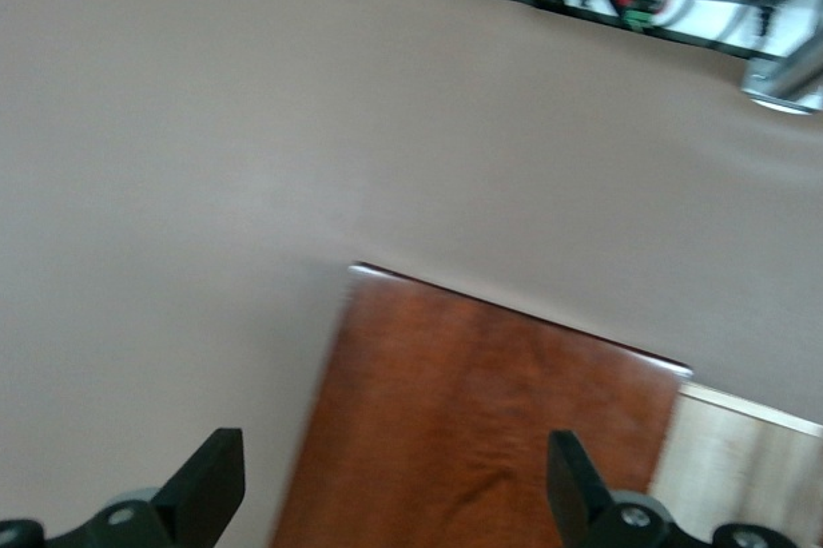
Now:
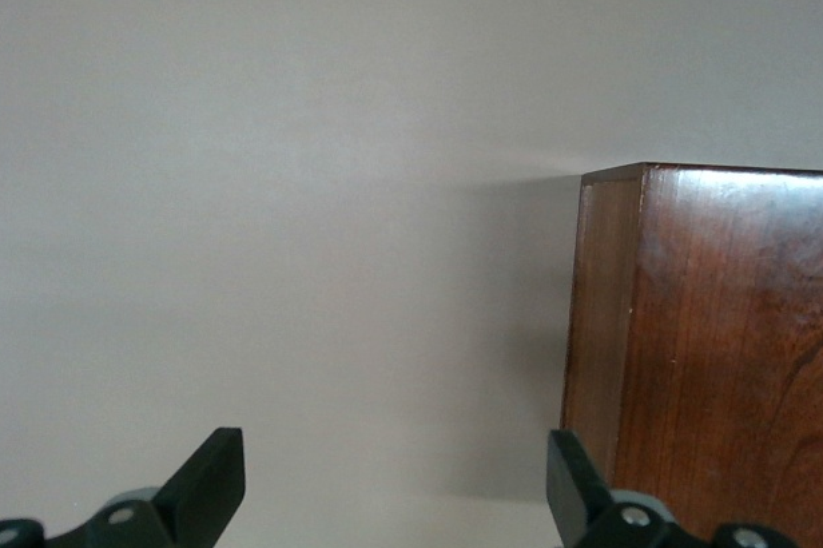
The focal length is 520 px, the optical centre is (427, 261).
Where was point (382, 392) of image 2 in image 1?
[172, 432]
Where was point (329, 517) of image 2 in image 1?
out of view
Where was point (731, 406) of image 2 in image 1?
[386, 527]
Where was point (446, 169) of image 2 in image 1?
[286, 235]
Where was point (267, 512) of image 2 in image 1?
hidden
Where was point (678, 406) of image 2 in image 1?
[335, 511]
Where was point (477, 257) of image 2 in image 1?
[292, 325]
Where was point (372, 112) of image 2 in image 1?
[236, 169]
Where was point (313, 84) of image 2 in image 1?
[195, 133]
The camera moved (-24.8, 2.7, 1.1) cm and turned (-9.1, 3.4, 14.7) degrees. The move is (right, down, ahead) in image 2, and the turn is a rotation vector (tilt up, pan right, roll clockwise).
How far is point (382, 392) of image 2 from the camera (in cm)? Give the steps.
Match in image 1: (172, 432)
Lens distortion: small
Corrected for the turn = (172, 432) rotated by (9.1, -3.4, -14.7) degrees = (187, 409)
Shift in x = 187 − 382 = -195 px
Pixels from centre = 187 − 427 = -240 px
Depth = (focal length × move right − pixels from centre × move ahead) / shift = (520 × (-24.8) − (-240) × 1.1) / (-195) = (-12896 − (-264)) / (-195) = -12632 / (-195) = 64.8 cm
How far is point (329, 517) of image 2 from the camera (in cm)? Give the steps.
Match in image 1: out of view, so can't triangulate
Estimated depth ≈ 66.5 cm
